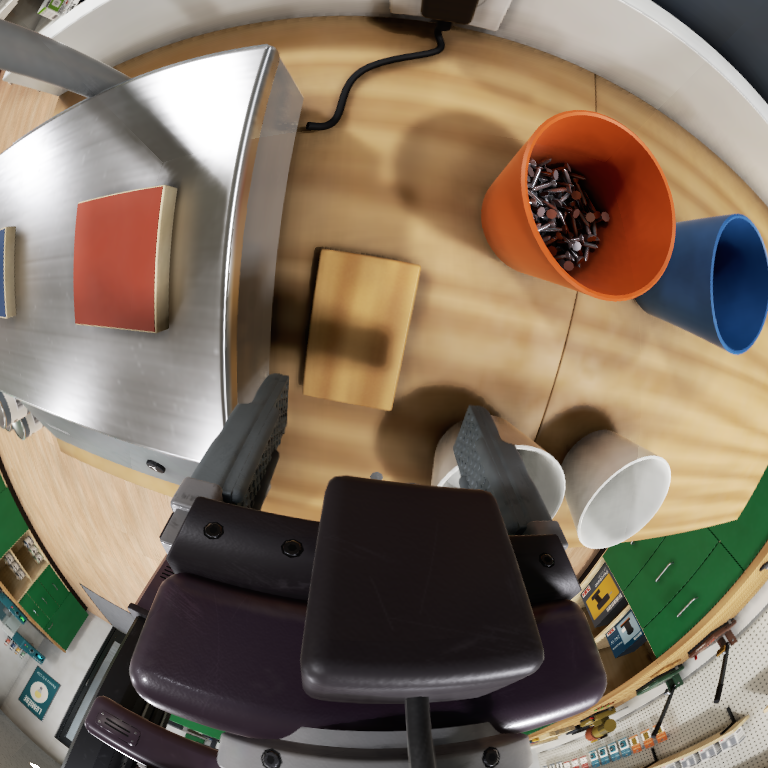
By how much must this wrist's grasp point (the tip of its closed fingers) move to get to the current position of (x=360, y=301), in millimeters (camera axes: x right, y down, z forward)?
(-12, -72, 63)

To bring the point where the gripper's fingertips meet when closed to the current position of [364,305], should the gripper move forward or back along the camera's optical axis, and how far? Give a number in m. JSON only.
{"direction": "forward", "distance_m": 0.063}

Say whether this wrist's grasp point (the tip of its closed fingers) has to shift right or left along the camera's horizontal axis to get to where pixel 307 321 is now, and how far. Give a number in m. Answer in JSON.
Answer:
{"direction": "left", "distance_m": 0.054}

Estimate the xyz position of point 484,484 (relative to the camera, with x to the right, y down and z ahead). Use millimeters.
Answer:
(40, 40, 122)

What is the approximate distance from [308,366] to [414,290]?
9.4cm

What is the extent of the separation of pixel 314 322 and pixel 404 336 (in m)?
0.064

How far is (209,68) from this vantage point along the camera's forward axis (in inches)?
3.55

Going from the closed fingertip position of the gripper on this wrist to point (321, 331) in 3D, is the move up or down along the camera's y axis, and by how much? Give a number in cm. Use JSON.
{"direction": "up", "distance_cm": 5.2}

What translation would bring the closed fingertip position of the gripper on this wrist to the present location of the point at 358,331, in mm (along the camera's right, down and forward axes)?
(-14, -52, 70)

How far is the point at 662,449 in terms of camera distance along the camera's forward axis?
0.275 metres

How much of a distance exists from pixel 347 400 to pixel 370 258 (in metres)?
0.105

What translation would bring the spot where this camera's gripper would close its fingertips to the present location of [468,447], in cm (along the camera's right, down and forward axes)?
(4.3, 1.4, -1.2)

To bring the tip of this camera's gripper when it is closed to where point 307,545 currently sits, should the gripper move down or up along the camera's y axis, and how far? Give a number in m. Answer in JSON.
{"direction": "down", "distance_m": 0.019}

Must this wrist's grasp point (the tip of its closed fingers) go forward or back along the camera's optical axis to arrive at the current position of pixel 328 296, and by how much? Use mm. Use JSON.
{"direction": "forward", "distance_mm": 62}

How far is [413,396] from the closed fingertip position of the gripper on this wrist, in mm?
106

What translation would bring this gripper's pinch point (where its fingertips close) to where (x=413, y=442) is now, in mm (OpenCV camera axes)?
(29, 35, 116)

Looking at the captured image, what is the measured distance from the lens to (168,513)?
1505mm

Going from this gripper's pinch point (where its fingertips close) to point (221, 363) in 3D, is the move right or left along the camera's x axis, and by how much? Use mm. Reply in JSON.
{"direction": "left", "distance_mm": 74}

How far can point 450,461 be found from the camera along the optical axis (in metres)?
0.213

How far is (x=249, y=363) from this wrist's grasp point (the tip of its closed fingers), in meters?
0.094
